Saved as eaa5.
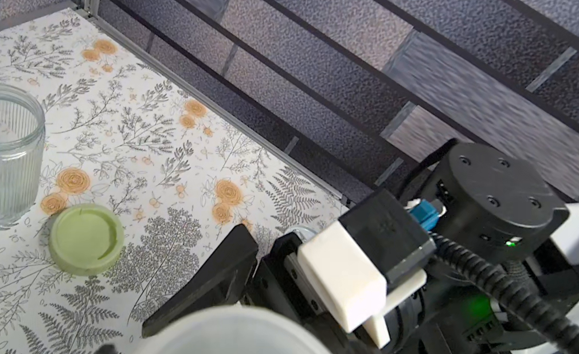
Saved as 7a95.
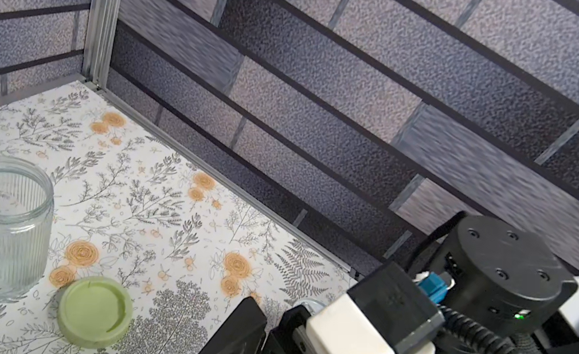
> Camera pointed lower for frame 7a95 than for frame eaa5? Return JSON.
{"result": "no"}
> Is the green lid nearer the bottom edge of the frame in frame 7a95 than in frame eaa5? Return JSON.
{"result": "yes"}
